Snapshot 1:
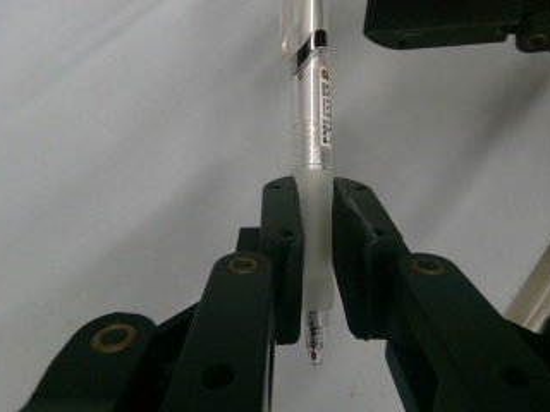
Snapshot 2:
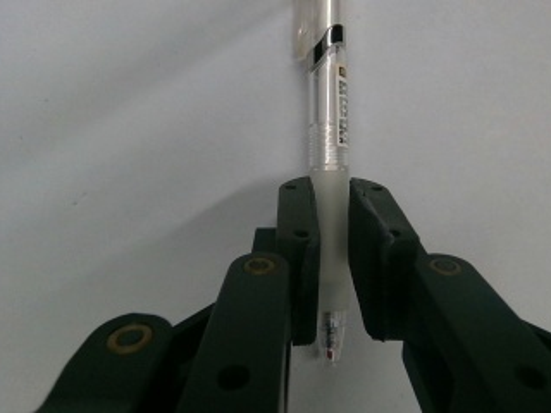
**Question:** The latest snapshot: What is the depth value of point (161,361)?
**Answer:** 5.8 cm.

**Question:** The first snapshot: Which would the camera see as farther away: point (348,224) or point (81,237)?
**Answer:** Point (81,237).

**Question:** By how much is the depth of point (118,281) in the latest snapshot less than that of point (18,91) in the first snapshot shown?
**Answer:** 3.1 cm.

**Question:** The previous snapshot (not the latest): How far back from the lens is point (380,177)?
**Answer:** 17.1 cm.

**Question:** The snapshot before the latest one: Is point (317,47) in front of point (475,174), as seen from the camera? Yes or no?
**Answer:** Yes.

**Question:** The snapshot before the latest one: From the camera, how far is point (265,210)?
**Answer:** 9.0 cm.

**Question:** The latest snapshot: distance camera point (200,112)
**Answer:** 11.3 cm.

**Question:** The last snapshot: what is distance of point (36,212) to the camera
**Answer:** 10.6 cm.

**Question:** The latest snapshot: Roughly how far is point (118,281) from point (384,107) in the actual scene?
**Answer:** 9.6 cm.

